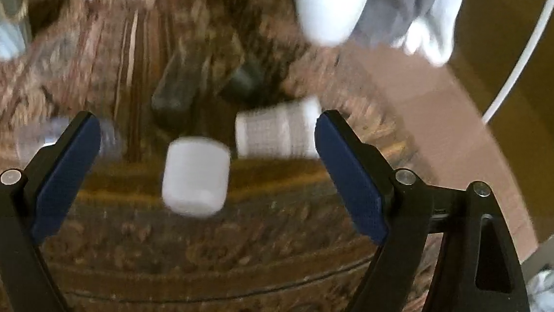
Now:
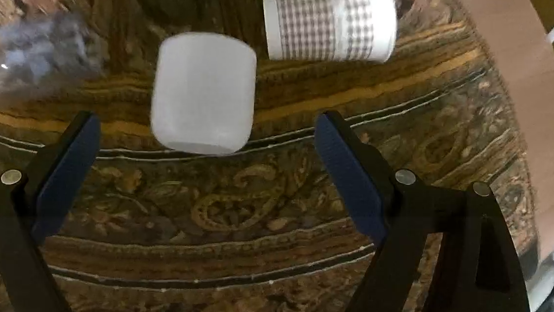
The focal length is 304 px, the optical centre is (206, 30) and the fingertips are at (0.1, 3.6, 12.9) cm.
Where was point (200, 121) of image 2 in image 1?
[195, 191]
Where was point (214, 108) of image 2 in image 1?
[203, 183]
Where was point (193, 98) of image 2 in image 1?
[191, 177]
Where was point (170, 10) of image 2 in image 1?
[173, 123]
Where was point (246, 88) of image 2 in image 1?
[223, 172]
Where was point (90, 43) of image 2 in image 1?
[118, 140]
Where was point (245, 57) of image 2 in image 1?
[223, 153]
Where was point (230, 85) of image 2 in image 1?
[213, 170]
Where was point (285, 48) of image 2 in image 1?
[249, 151]
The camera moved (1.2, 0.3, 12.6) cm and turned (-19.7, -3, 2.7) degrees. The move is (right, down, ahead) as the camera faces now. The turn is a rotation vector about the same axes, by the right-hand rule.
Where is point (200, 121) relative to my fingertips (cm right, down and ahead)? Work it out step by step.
In image 1: (195, 191)
Lens distortion: too large to triangulate
Estimated depth ≈ 16.7 cm
Right of the camera ≈ -0.4 cm
Down from the camera ≈ 5.2 cm
From the fingertips = (right, down, depth) - fingertips = (-0.4, 5.2, 16.7) - (0.1, 3.6, 12.9) = (-0.5, 1.6, 3.8) cm
Would the fingertips close on that exact spot? no
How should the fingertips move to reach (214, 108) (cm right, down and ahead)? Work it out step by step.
In image 1: (203, 183)
Lens distortion: too large to triangulate
Estimated depth ≈ 17.0 cm
Right of the camera = (x - centre x) * depth / focal length = (214 - 206) * 17.0 / 304 = 0.4 cm
Down from the camera = (y - centre y) * depth / focal length = (108 - 30) * 17.0 / 304 = 4.4 cm
From the fingertips = (right, down, depth) - fingertips = (0.4, 4.4, 17.0) - (0.1, 3.6, 12.9) = (0.3, 0.8, 4.1) cm
Would the fingertips close on that exact spot? no
